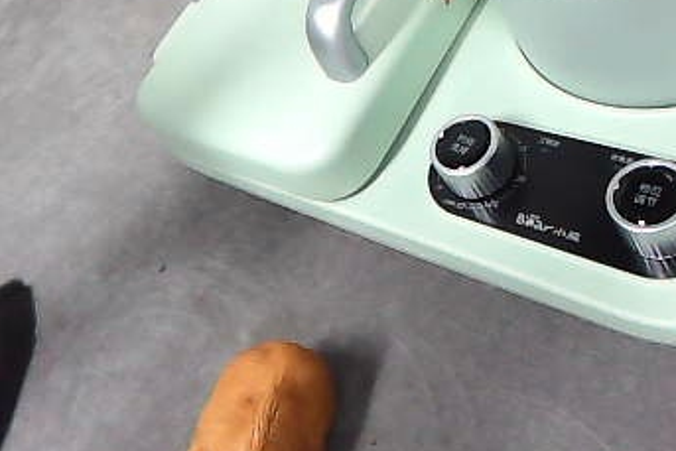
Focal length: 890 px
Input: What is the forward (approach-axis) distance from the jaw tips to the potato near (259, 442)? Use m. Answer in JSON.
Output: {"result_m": 0.199}
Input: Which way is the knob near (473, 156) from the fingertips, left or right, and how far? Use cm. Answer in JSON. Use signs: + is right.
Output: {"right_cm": 4.9}
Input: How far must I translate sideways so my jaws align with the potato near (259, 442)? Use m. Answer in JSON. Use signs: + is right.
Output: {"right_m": -0.044}
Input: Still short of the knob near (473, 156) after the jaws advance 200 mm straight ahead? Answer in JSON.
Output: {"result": true}
